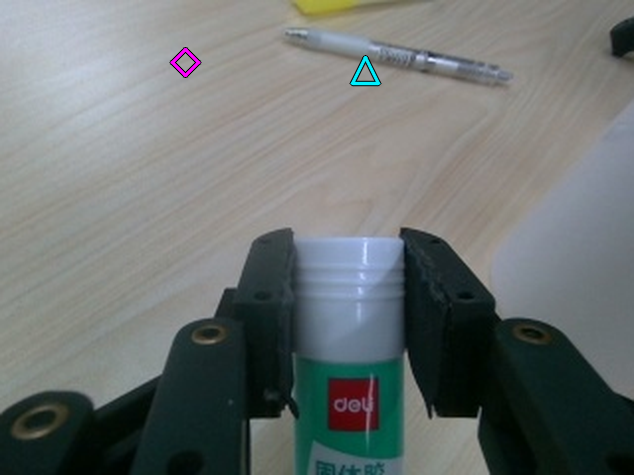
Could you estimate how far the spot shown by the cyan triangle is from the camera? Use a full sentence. The camera depth at the spot shown by the cyan triangle is 264 millimeters.
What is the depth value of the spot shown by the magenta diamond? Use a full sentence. From the viewpoint of this photo, the spot shown by the magenta diamond is 238 millimeters away.
